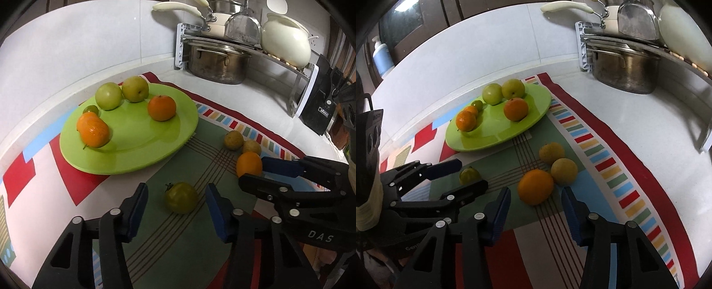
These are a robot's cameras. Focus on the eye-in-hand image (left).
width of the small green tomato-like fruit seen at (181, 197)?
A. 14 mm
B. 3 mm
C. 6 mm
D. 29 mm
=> D
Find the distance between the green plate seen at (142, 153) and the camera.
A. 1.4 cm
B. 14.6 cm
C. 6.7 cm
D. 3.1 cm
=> B
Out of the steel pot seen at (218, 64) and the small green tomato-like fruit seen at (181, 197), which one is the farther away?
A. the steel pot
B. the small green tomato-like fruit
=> A
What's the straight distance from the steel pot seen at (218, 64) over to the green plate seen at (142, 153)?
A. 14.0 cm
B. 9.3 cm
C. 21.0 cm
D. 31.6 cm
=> D
